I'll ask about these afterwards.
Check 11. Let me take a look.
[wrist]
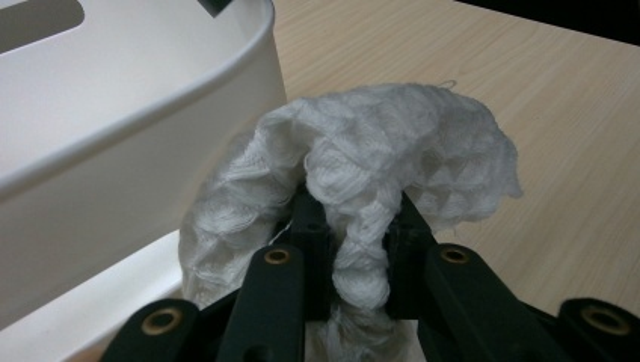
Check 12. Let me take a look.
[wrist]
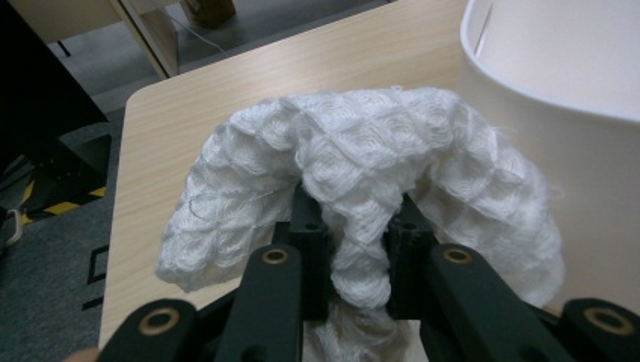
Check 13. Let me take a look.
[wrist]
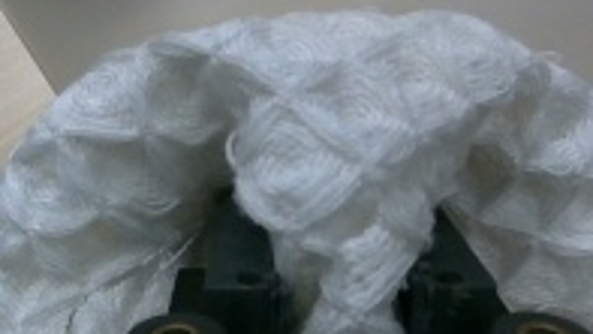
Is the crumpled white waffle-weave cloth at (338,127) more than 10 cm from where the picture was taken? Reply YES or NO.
NO
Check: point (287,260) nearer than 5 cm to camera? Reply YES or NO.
NO
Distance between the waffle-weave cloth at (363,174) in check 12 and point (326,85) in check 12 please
28.0 cm
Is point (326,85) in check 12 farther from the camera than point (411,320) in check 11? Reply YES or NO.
YES
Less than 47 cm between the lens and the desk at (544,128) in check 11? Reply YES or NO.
YES
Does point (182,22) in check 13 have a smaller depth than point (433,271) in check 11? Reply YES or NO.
NO
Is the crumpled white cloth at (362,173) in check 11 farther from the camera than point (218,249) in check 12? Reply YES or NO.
NO
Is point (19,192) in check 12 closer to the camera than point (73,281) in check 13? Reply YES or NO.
NO
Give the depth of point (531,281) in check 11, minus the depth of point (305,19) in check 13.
8.3 cm
